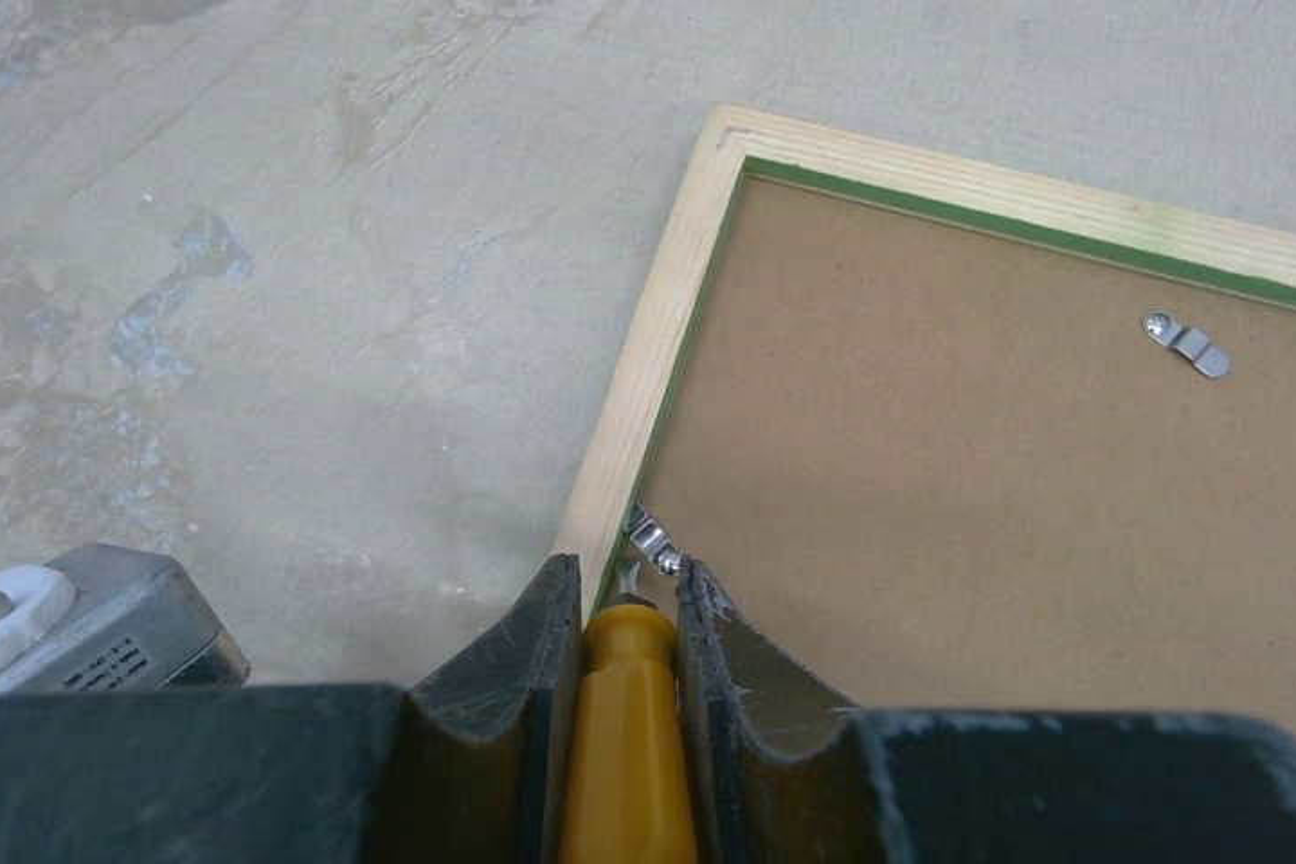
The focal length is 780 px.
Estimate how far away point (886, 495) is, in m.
0.207
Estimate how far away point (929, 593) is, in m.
0.199
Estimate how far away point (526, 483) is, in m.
0.220
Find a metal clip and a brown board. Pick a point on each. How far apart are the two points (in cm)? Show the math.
Metal clip: pixel (1178, 337), depth ≈ 20.9 cm
Brown board: pixel (1025, 521), depth ≈ 20.1 cm
Difference in the image plane ≈ 6.7 cm
Depth difference = 20.9 − 20.1 = 0.8 cm
Straight-line distance = √(difference in the image plane² + depth difference²) = √(6.7² + 0.8²) = 6.7 cm
